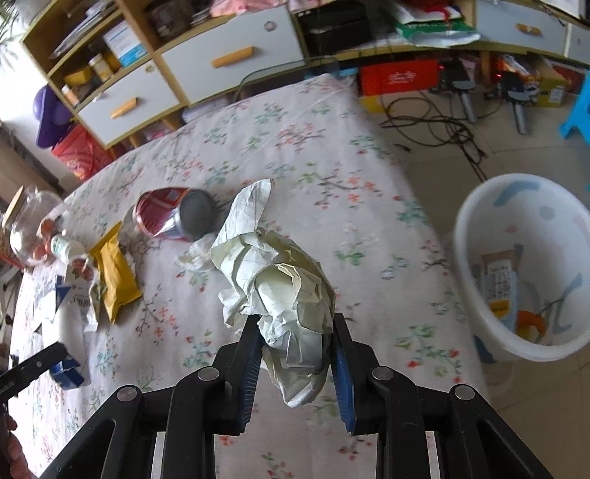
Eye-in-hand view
Q: Please report the distance between the lens and pixel (478, 86). I need it in cm. Round it. Reply in plain English.
A: That's 56 cm.
Q: I need the actual distance from the crumpled white paper wad at (280, 287) to pixel (478, 86), not the on-screen one. I need it in cm. Round it. Reply in plain English.
A: It comes to 98 cm.
Q: Estimate how far from the lens the crumpled white paper wad at (280, 287) is. I need it in cm. Round it. Reply in plain English.
A: The depth is 10 cm.
Q: I'm trying to figure out if pixel (317, 415) or pixel (340, 143) is closer to the camera. Which? Reply in plain English.
A: Should be pixel (317, 415).
Q: Please report the distance between the lens and pixel (399, 347). I need it in cm. Round it. Reply in plain English.
A: 16 cm or so.
Q: Going by depth from the camera, is pixel (443, 333) the nearer one relative to pixel (347, 447)? Answer yes or no.
A: No.
Q: I'm trying to figure out how much farther back the white trash bin at (479, 324) is than pixel (275, 245). Any idea? I need it in cm. Round it. Reply in plain English.
A: Depth difference is 4 cm.
